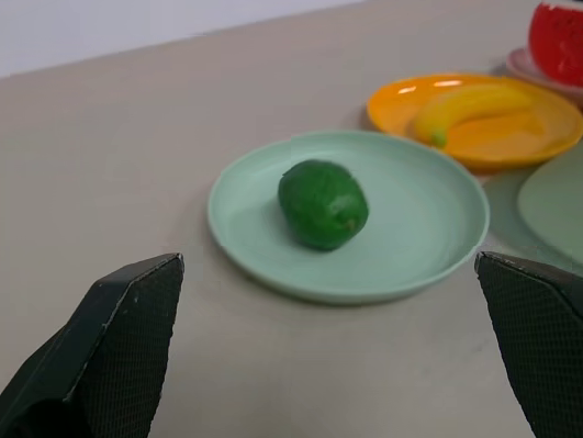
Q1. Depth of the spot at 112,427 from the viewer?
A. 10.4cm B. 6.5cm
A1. B

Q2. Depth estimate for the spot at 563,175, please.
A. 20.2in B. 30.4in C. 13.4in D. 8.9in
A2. C

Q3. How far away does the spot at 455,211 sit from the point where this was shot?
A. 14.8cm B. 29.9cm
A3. B

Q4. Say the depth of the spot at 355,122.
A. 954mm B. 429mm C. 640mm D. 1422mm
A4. B

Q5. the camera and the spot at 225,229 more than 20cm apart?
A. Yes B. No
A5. A

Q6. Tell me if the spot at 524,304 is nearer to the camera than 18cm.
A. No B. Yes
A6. B

